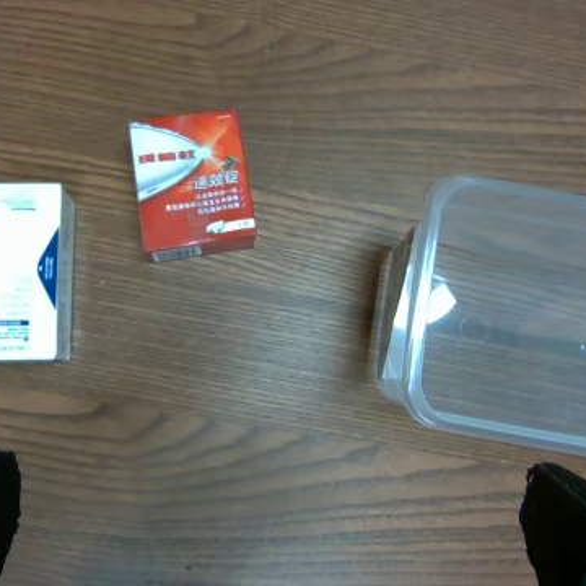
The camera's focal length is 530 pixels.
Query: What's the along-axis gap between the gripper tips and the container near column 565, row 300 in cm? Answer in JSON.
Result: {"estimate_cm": 26.5}
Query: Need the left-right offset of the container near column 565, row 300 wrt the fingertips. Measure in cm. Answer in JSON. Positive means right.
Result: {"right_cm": 21.2}
